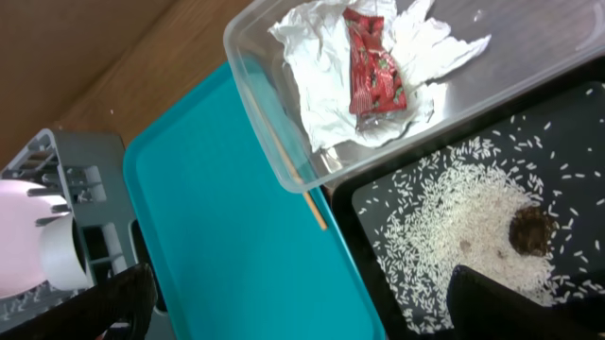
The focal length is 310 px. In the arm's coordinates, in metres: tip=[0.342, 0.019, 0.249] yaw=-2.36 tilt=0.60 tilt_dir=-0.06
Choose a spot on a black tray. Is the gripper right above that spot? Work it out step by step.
Black tray: pixel (560, 93)
Where the gripper would land: (400, 204)
Error right in the image ≈ 0.135 m
Error up in the image ≈ 0.104 m
Image right, in the arm's axes = (cos(yaw), sin(yaw)) = (cos(-2.36), sin(-2.36)) = (-0.710, -0.704)
Image up, in the arm's axes = (-sin(yaw), cos(yaw)) = (0.704, -0.710)
Move = error right × image right + error up × image up = 0.135 × (-0.710, -0.704) + 0.104 × (0.704, -0.710) = (-0.023, -0.169) m
New position = tip + move = (0.342, 0.019) + (-0.023, -0.169) = (0.319, -0.150) m
Distance to move = √((-0.023)² + (-0.169)²) = 0.171 m
Lined up (within 0.02 m)? 0.171 ≥ 0.02, so no
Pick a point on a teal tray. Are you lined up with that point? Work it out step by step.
Teal tray: pixel (259, 279)
Where the gripper would land: (400, 204)
Error right in the image ≈ -0.176 m
Error up in the image ≈ -0.107 m
Image right, in the arm's axes = (cos(yaw), sin(yaw)) = (cos(-2.36), sin(-2.36)) = (-0.710, -0.704)
Image up, in the arm's axes = (-sin(yaw), cos(yaw)) = (0.704, -0.710)
Move = error right × image right + error up × image up = -0.176 × (-0.710, -0.704) + (-0.107) × (0.704, -0.710) = (0.050, 0.200) m
New position = tip + move = (0.342, 0.019) + (0.050, 0.200) = (0.392, 0.219) m
Distance to move = √(0.050² + 0.200²) = 0.206 m
Lined up (within 0.02 m)? 0.206 ≥ 0.02, so no
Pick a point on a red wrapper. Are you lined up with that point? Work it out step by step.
Red wrapper: pixel (376, 84)
Where the gripper would land: (400, 204)
Error right in the image ≈ -0.016 m
Error up in the image ≈ 0.117 m
Image right, in the arm's axes = (cos(yaw), sin(yaw)) = (cos(-2.36), sin(-2.36)) = (-0.710, -0.704)
Image up, in the arm's axes = (-sin(yaw), cos(yaw)) = (0.704, -0.710)
Move = error right × image right + error up × image up = -0.016 × (-0.710, -0.704) + 0.117 × (0.704, -0.710) = (0.094, -0.072) m
New position = tip + move = (0.342, 0.019) + (0.094, -0.072) = (0.436, -0.053) m
Distance to move = √(0.094² + (-0.072)²) = 0.118 m
Lined up (within 0.02 m)? 0.118 ≥ 0.02, so no
